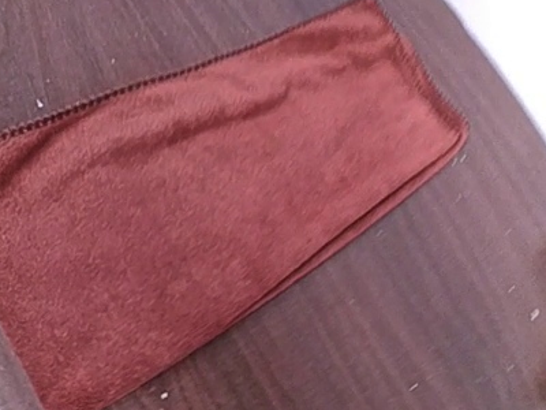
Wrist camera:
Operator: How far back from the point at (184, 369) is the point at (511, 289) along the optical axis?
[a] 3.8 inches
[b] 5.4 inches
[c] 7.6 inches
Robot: a
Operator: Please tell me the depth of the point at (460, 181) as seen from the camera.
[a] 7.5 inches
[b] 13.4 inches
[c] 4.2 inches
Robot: b
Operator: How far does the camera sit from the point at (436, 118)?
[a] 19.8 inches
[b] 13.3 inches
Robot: b
